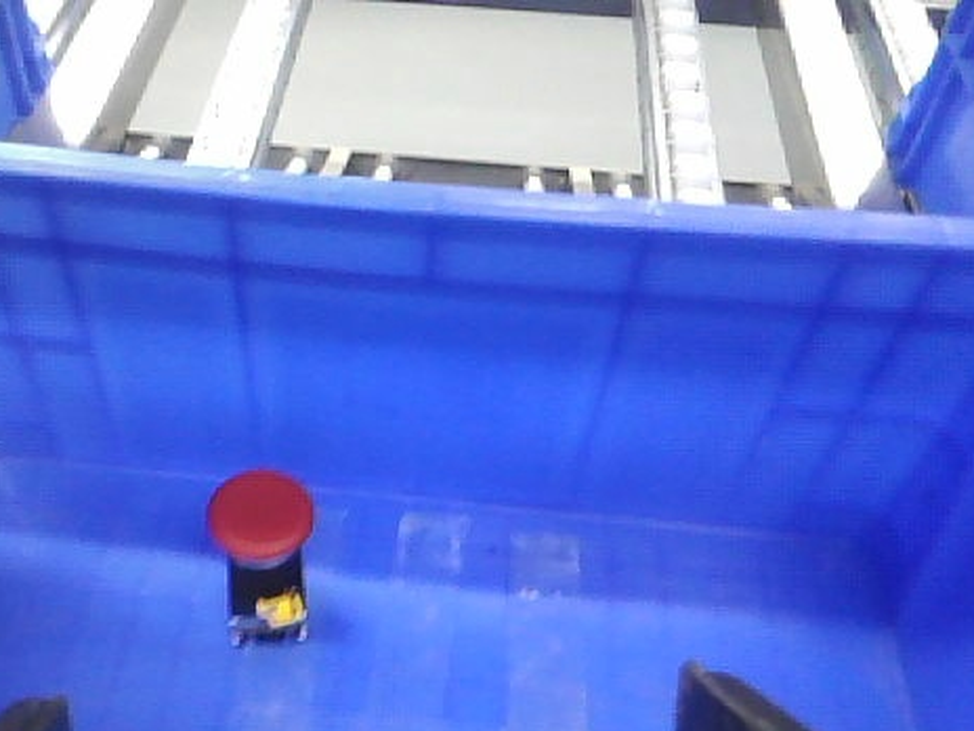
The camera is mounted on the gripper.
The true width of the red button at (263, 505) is 3.5 centimetres.
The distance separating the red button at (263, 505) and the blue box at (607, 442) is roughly 14.5 centimetres.
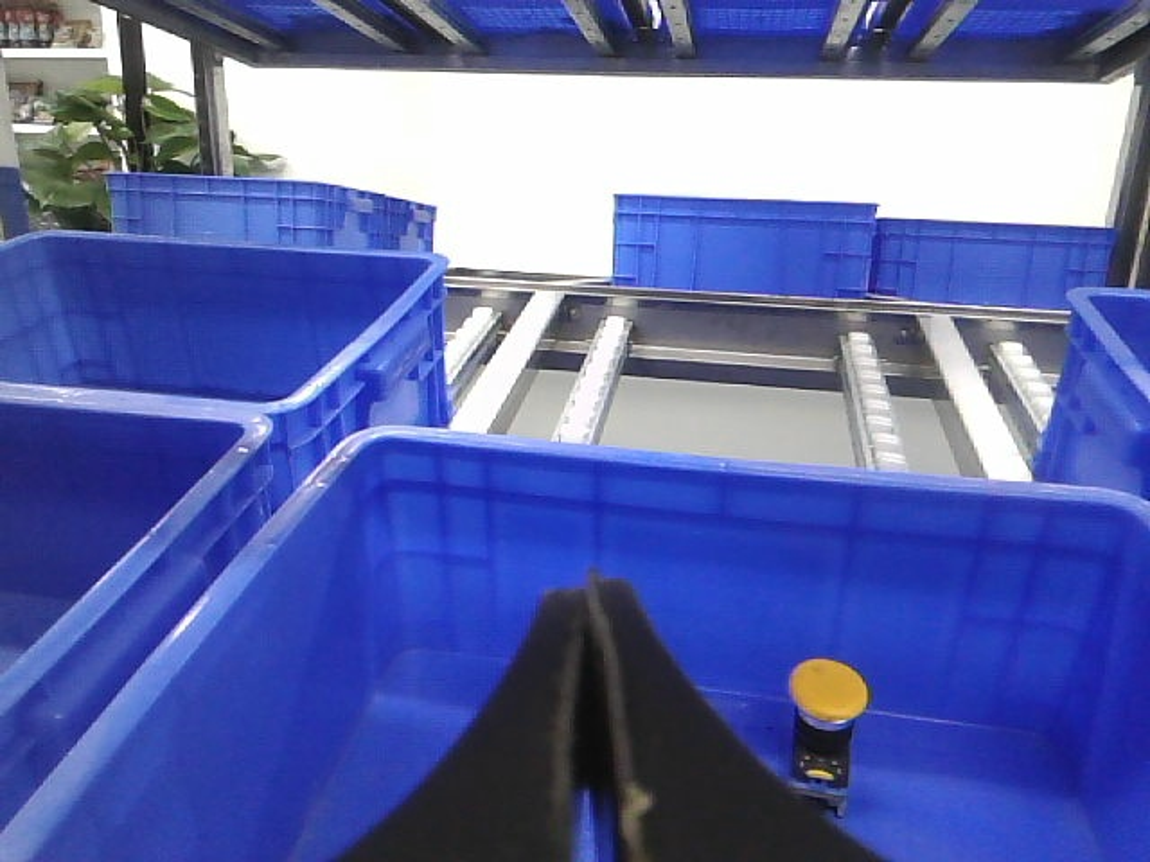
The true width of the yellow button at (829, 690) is 3.8 centimetres.
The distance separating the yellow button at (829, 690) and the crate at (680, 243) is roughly 110.7 centimetres.
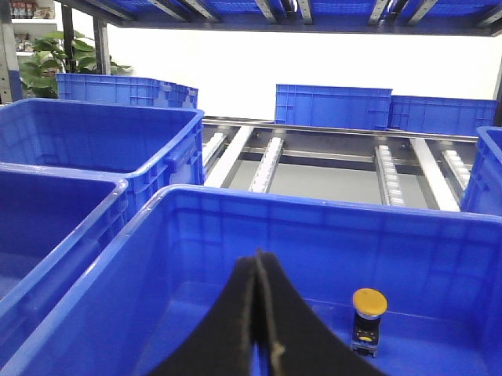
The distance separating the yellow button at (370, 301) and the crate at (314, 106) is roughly 110.3 centimetres.
